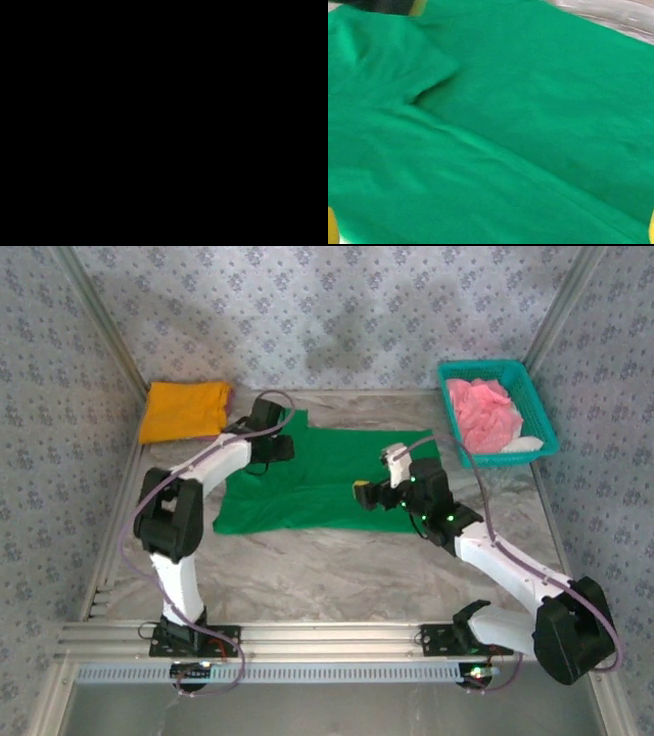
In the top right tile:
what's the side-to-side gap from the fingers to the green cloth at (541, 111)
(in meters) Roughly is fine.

Probably 0.05 meters right.

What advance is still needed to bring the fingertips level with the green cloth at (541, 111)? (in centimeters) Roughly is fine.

The green cloth at (541, 111): 22 centimeters.

